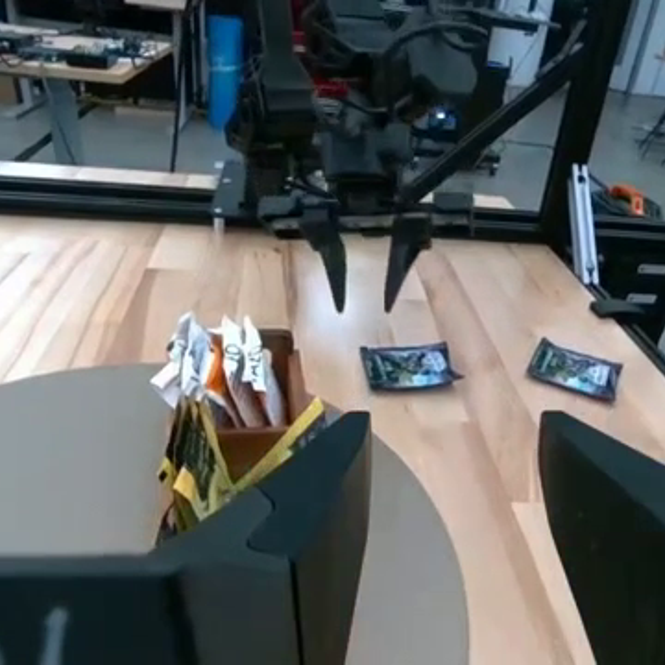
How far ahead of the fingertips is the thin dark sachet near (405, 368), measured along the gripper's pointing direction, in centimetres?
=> around 35.0 centimetres
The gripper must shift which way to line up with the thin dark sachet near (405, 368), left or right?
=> left
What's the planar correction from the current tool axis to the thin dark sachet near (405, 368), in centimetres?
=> left 1.0 centimetres; down 13.3 centimetres
